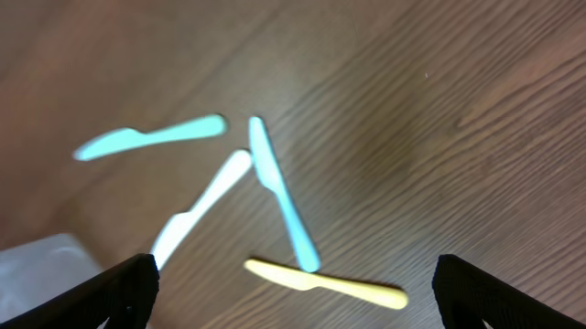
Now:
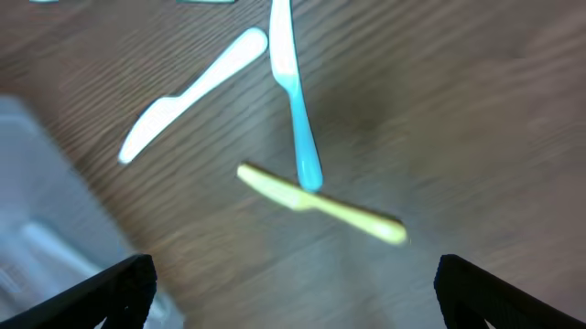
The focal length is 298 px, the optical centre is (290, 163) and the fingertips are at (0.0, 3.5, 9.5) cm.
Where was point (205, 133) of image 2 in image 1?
[215, 237]
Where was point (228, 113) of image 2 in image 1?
[231, 218]
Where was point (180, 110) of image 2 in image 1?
[193, 221]
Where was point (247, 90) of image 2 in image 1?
[243, 197]
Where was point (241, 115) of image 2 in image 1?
[241, 218]
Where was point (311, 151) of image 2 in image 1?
[303, 234]
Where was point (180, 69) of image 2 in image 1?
[189, 190]
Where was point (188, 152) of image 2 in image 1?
[204, 254]
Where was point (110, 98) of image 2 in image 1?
[138, 221]
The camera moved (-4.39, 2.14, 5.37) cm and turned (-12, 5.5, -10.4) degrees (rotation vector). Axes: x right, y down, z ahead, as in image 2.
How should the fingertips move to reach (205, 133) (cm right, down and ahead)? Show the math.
Match in image 1: (215, 237)
Lens distortion: small
Corrected for the turn = (215, 237) rotated by (12, -5.5, 10.4) degrees = (179, 157)
Shift in x = 179 − 205 = -26 px
Pixels from centre = 179 − 290 = -111 px
Depth = (focal length × move right − pixels from centre × move ahead) ÷ shift = (298 × (-4.39) − (-111) × 5.37) ÷ (-26) = (-1308.22 − (-596.07)) ÷ (-26) = -712.15 ÷ (-26) = 27.4 cm
Right of the camera = (x − centre x) × depth ÷ focal length = (205 − 290) × 27.4 ÷ 298 = -7.8 cm
Down from the camera = (y − centre y) × depth ÷ focal length = (133 − 163) × 27.4 ÷ 298 = -2.8 cm
Offset = (right, down, depth) − fingertips = (-7.8, -2.8, 27.4) − (0.0, 3.5, 9.5) = (-7.8, -6.3, 17.9) cm
Between the fingers? no
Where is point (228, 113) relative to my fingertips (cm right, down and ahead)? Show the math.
Match in image 1: (231, 218)
Lens distortion: small
Corrected for the turn = (231, 218) rotated by (12, -5.5, 10.4) degrees = (198, 142)
Shift in x = 198 − 228 = -30 px
Pixels from centre = 198 − 290 = -92 px
Depth = (focal length × move right − pixels from centre × move ahead) ÷ shift = (298 × (-4.39) − (-92) × 5.37) ÷ (-30) = (-1308.22 − (-494.04)) ÷ (-30) = -814.18 ÷ (-30) = 27.1 cm
Right of the camera = (x − centre x) × depth ÷ focal length = (228 − 290) × 27.1 ÷ 298 = -5.6 cm
Down from the camera = (y − centre y) × depth ÷ focal length = (113 − 163) × 27.1 ÷ 298 = -4.5 cm
Offset = (right, down, depth) − fingertips = (-5.6, -4.5, 27.1) − (0.0, 3.5, 9.5) = (-5.6, -8.0, 17.6) cm
Between the fingers? no
